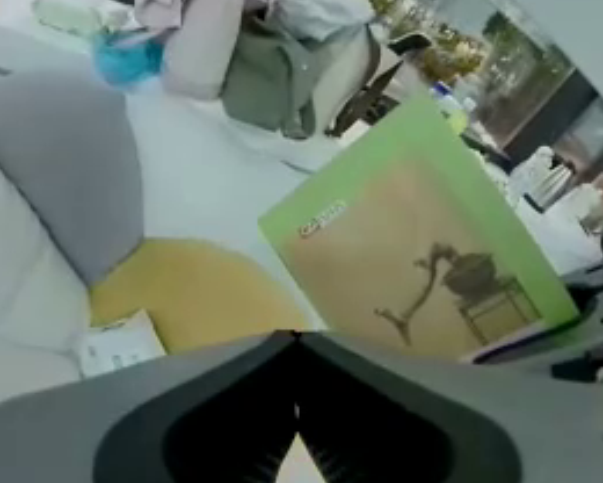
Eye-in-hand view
Which is closer: the spot at pixel (578, 138), the spot at pixel (539, 340)?
spot at pixel (539, 340)
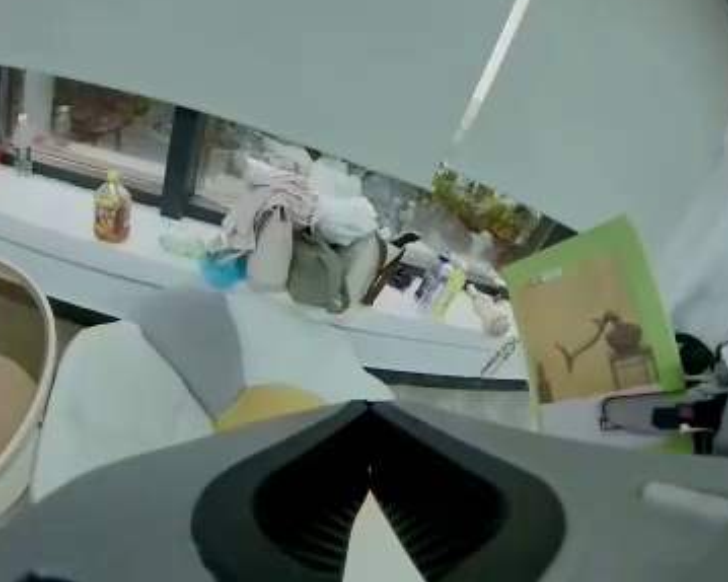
Which is closer: the spot at pixel (222, 189), the spot at pixel (499, 78)?
spot at pixel (499, 78)
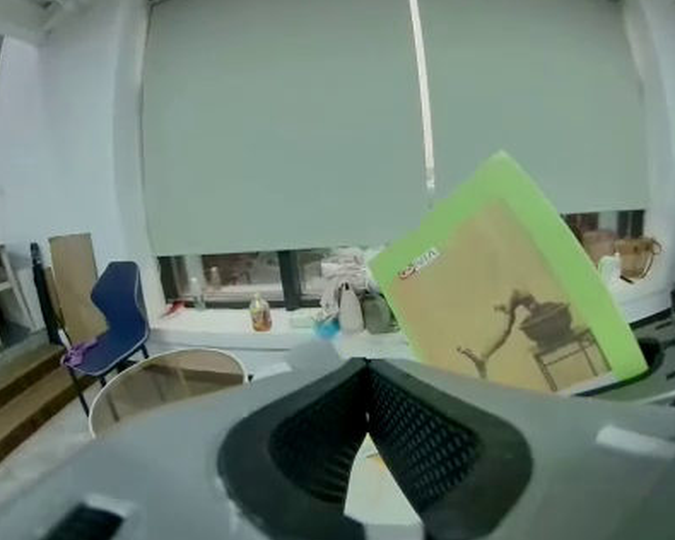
Which is closer: the spot at pixel (140, 118), the spot at pixel (458, 23)?
spot at pixel (458, 23)
